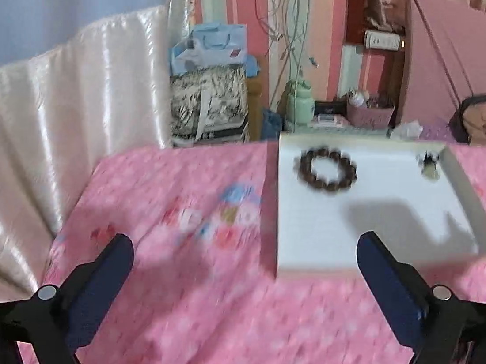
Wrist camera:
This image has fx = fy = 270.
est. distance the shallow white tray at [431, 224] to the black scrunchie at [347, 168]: 16.1cm
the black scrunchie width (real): 9.0cm
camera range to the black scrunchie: 40.4cm
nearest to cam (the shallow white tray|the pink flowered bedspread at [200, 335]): the pink flowered bedspread
